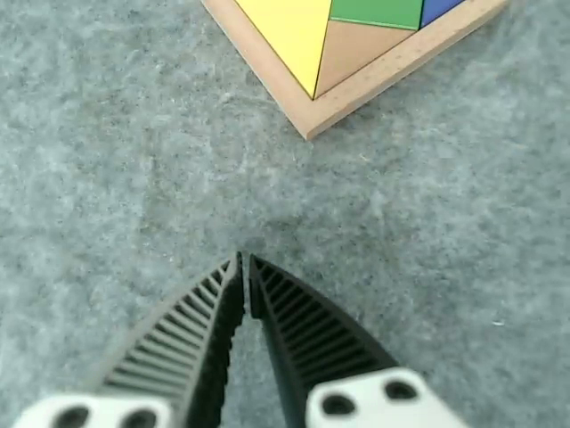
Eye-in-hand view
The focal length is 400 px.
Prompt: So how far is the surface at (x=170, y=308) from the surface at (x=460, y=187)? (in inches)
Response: Approximately 4.5 inches.

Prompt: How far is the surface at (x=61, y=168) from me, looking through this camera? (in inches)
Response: Maybe 6.6 inches.

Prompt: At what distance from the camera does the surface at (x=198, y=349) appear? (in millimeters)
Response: Close to 88 millimeters.

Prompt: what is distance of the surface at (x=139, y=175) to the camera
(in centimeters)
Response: Looks like 16.5 centimeters.

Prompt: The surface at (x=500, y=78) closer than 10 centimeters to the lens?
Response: No

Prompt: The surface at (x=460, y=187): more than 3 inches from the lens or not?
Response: Yes

